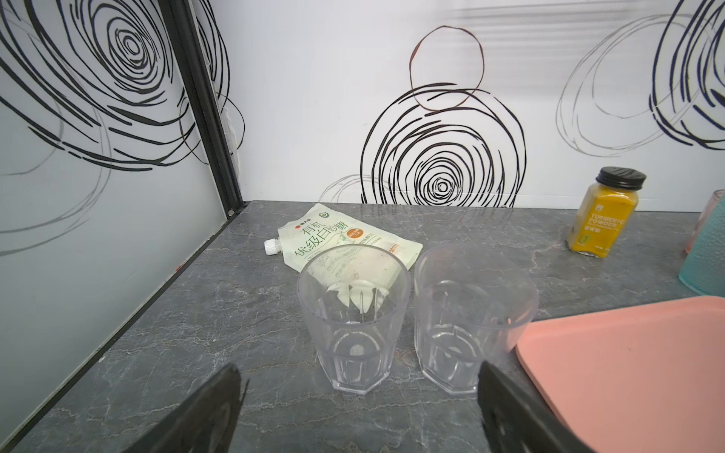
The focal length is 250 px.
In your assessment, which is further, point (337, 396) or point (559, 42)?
point (559, 42)

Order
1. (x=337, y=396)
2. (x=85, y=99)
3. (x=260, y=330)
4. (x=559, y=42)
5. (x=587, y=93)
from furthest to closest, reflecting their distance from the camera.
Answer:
(x=587, y=93) > (x=559, y=42) > (x=85, y=99) > (x=260, y=330) > (x=337, y=396)

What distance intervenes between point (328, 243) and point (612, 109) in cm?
51.8

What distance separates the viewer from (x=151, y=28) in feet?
1.192

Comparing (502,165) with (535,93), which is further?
(502,165)

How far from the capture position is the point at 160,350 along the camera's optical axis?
0.800ft

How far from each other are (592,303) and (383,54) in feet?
1.437

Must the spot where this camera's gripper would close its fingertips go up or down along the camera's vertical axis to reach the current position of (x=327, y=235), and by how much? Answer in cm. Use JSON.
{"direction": "up", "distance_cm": 4.3}

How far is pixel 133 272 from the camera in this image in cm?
34.3

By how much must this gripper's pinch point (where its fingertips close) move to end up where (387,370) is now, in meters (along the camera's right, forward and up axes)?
(0.024, 0.123, -0.061)

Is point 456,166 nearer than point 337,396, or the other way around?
point 337,396

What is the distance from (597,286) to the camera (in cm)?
30.5

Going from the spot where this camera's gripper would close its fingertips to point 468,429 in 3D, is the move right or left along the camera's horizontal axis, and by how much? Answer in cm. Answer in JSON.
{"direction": "right", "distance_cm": 8.1}

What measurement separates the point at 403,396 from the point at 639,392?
0.616ft

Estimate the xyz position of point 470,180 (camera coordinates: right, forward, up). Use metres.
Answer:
(0.218, 0.502, 0.092)

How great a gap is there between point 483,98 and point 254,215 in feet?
1.467

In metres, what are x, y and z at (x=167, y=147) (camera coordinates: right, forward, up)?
(-0.299, 0.392, 0.119)

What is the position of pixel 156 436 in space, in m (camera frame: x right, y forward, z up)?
(-0.049, 0.061, -0.047)

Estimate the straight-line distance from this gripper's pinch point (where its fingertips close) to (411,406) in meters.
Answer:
0.141

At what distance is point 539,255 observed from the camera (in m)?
0.355

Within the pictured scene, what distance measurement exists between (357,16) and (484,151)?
1.003 feet

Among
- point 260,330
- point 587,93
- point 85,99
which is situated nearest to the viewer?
point 260,330

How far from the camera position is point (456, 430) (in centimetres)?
18.8

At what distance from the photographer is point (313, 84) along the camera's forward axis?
0.453 m

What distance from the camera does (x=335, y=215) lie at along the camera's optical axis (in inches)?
16.96

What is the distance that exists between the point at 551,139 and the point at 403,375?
47.2cm

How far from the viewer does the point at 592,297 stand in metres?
0.291
